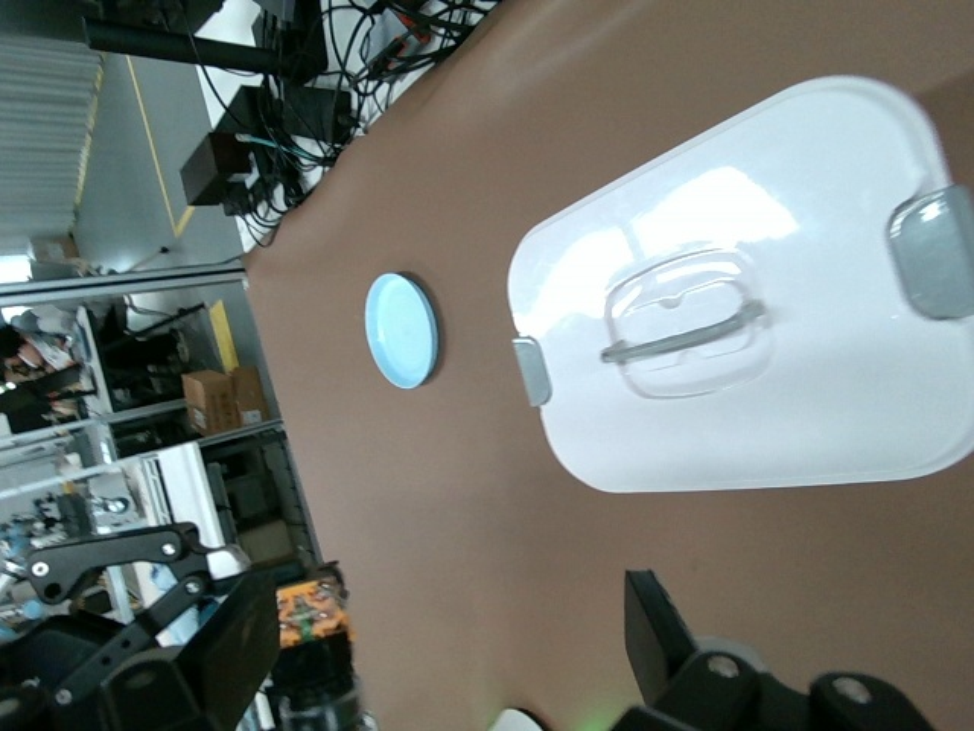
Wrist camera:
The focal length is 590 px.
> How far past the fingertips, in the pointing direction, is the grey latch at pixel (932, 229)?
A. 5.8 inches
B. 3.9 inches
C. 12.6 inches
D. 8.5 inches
A
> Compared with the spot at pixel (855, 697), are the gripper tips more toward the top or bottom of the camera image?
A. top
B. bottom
A
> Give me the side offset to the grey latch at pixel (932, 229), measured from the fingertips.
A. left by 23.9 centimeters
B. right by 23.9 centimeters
B
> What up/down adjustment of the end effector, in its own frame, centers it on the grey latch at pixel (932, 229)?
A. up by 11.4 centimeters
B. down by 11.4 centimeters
A
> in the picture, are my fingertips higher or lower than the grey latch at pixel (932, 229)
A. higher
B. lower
B
